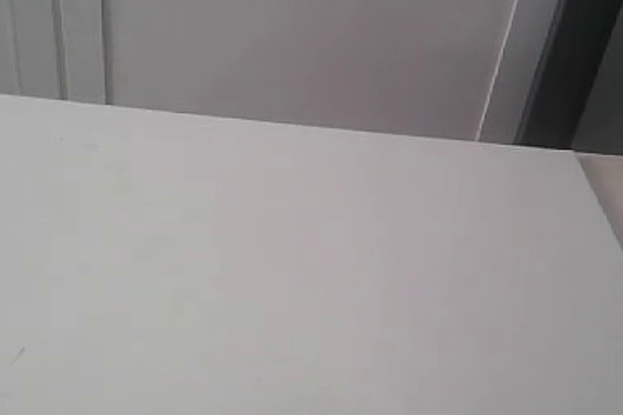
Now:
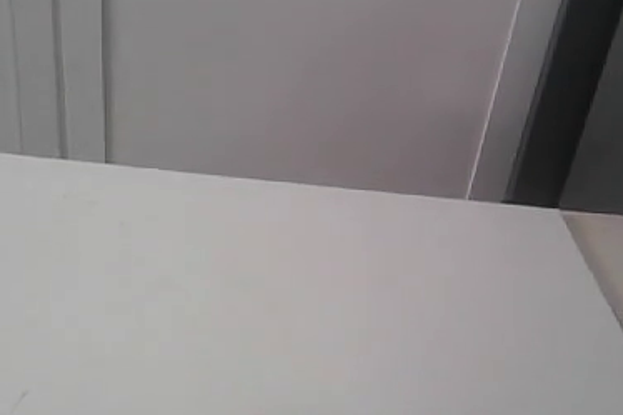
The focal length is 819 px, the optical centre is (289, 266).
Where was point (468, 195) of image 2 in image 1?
[478, 137]
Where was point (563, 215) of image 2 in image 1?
[579, 158]
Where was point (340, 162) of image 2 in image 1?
[347, 100]
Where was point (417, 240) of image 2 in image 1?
[426, 187]
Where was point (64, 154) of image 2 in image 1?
[63, 93]
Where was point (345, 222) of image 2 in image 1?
[352, 167]
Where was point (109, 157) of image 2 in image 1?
[109, 95]
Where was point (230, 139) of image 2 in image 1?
[233, 76]
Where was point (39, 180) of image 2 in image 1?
[34, 123]
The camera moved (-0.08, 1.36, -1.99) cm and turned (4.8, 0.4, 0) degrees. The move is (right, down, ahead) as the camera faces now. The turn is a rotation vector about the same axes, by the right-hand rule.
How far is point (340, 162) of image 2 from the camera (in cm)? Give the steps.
Match in image 1: (347, 100)
Lens distortion: small
Corrected for the turn = (347, 100) rotated by (-4.8, -0.4, 0) degrees = (341, 170)
Shift in y = 170 - 162 = 8 px, too small to triangulate
Depth: about 96.6 cm
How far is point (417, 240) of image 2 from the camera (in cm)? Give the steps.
Match in image 1: (426, 187)
Lens distortion: small
Corrected for the turn = (426, 187) rotated by (-4.8, -0.4, 0) degrees = (420, 256)
Shift in y = 256 - 240 = 16 px
Pixels from centre = 256 - 266 = -10 px
Depth = (focal length * move down - pixels from centre * move ahead) / shift = (819 * 1.36 - (-10) * (-1.99)) / 16 = (1113.84 - 19.9) / 16 = 1093.94 / 16 = 68.4 cm
